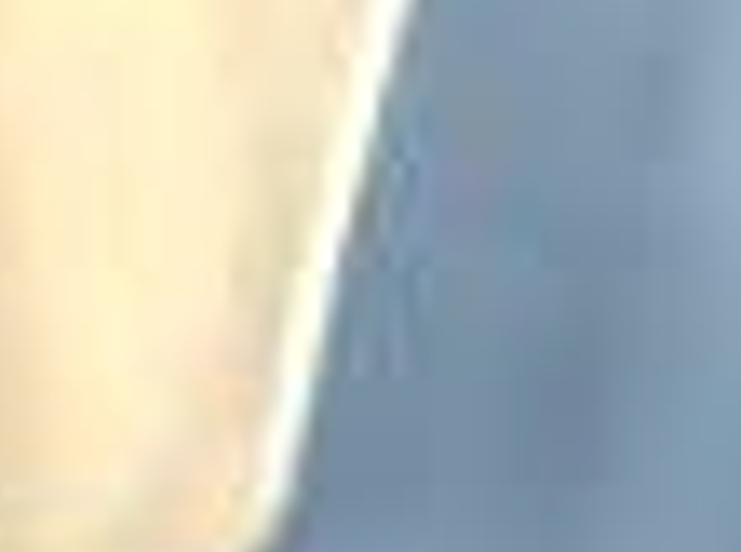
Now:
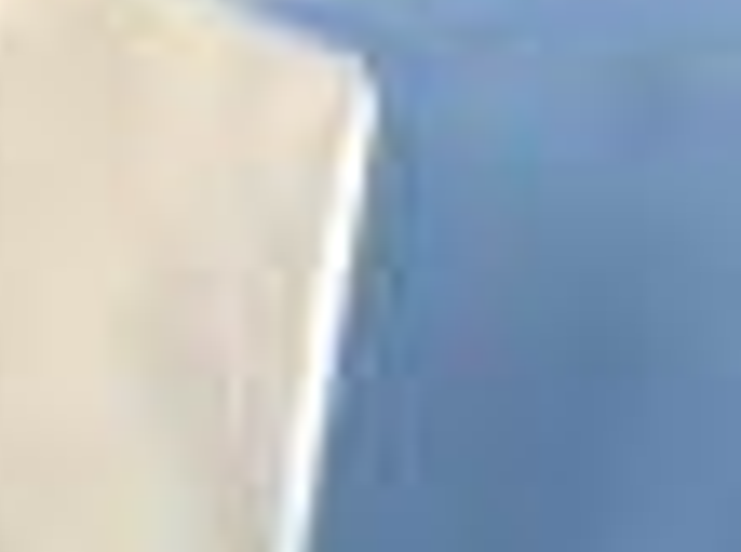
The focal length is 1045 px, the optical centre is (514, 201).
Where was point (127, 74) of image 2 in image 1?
out of view
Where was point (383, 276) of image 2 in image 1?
out of view
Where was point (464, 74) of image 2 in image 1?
out of view
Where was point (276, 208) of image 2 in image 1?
out of view
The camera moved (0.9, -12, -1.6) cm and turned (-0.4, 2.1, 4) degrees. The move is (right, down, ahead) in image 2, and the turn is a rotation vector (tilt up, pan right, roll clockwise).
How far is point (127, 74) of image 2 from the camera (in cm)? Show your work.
Match in image 1: out of view, so can't triangulate
Depth by eye ≈ 33.0 cm
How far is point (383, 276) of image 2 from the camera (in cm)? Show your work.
Match in image 1: out of view, so can't triangulate
Depth by eye ≈ 39.0 cm
